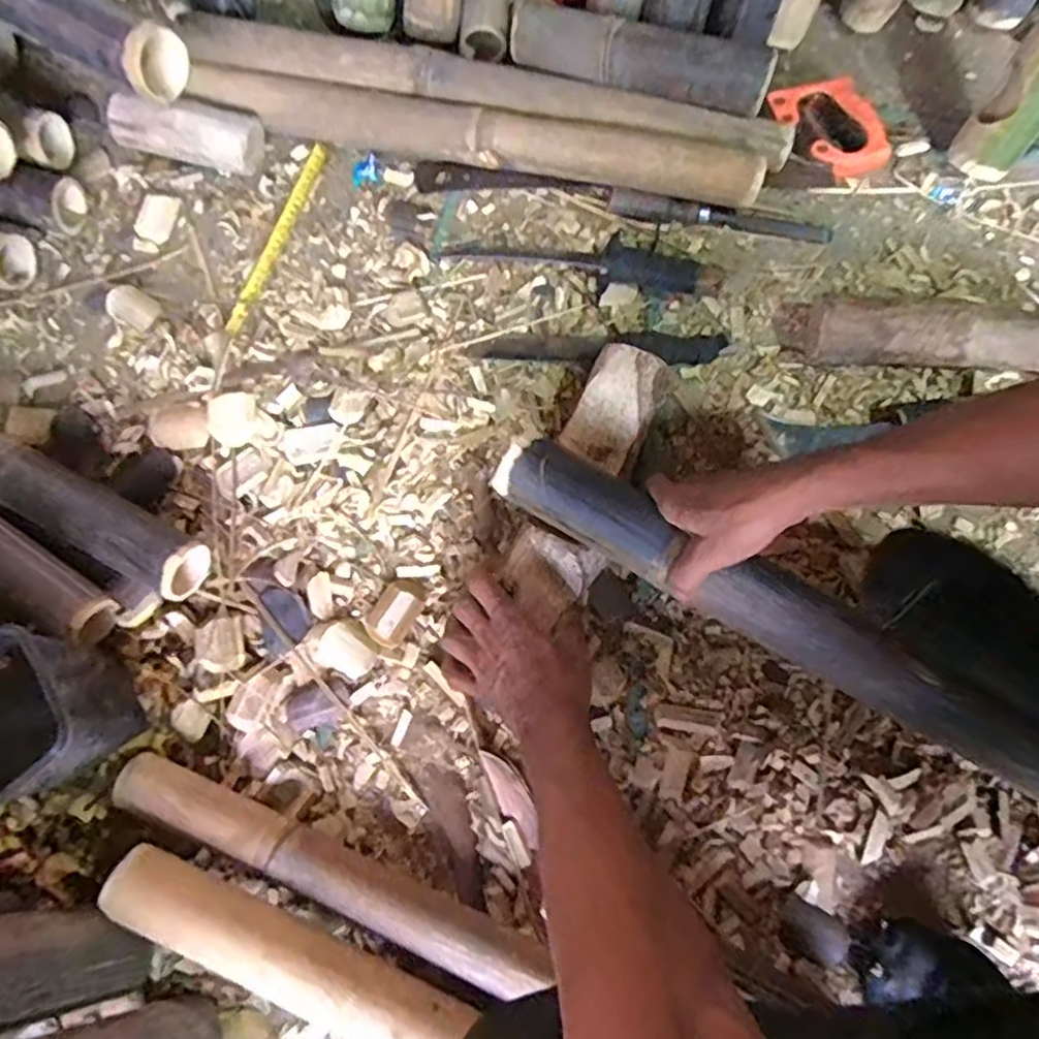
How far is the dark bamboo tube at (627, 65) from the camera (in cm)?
70.0
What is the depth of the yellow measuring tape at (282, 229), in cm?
74.4
